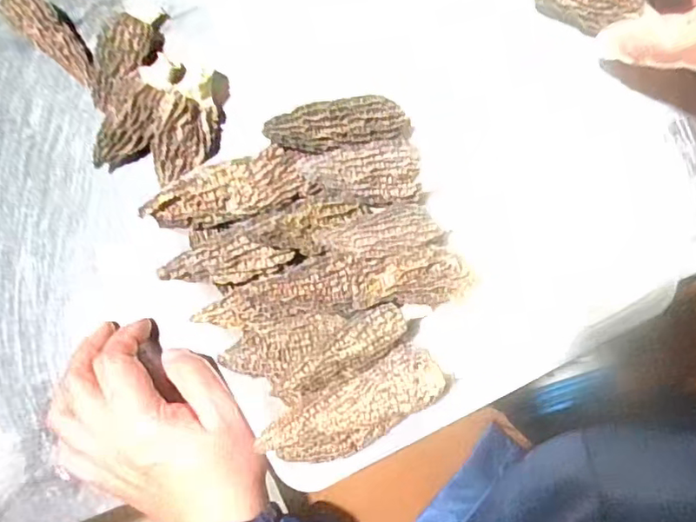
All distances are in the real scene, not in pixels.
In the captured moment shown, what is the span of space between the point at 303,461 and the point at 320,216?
14.0 cm

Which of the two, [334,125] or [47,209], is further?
[47,209]

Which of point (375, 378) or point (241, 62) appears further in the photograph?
point (241, 62)

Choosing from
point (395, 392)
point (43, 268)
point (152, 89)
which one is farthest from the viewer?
point (43, 268)

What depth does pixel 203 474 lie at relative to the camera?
348 millimetres

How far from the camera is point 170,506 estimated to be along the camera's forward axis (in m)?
0.349

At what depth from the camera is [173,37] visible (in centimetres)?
41.1

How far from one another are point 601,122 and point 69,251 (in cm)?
38.9

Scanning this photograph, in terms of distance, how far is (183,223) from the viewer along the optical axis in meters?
0.362

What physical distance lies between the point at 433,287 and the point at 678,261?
186 millimetres

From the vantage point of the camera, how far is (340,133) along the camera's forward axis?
0.328 m

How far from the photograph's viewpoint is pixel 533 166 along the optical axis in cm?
42.7

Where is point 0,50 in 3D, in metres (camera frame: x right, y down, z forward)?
(-0.229, -0.139, 0.451)

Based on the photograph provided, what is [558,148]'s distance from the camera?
42.3 cm

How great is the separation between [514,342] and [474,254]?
3.01 inches

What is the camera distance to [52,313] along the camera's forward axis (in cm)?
42.4

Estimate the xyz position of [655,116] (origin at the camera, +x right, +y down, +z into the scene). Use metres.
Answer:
(0.222, -0.105, 0.393)

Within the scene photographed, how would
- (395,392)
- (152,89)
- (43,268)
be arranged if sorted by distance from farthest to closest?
(43,268)
(152,89)
(395,392)

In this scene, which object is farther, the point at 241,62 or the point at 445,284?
the point at 241,62

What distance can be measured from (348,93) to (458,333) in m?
0.190

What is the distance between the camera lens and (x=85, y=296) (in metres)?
0.421

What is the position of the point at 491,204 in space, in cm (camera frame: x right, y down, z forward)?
(11.0, -4.3, 42.6)

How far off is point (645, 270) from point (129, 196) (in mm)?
367
